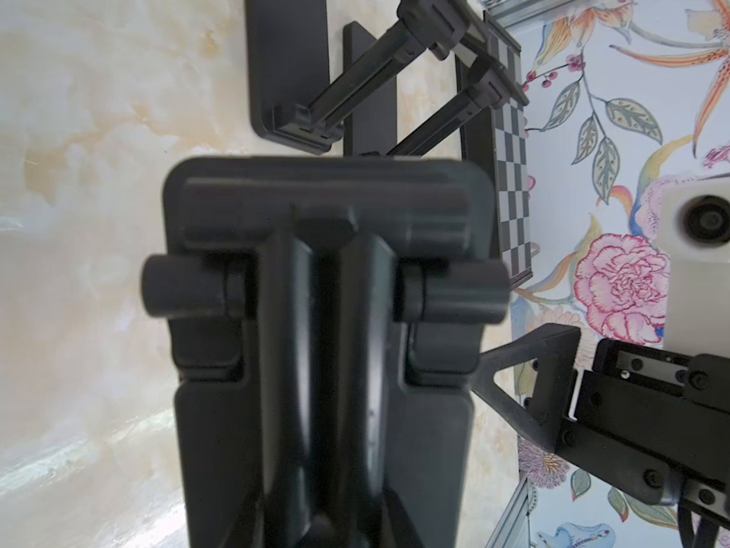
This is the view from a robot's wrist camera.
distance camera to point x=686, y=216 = 7 inches
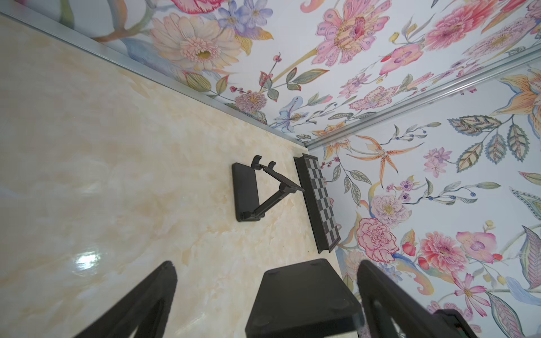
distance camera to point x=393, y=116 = 29 inches
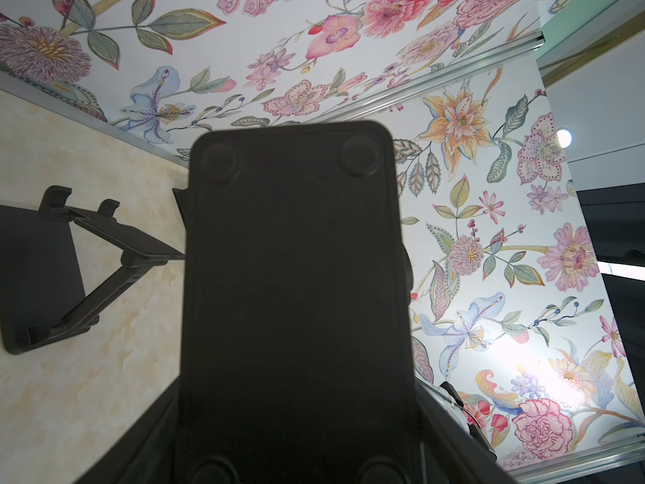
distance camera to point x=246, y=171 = 3 inches
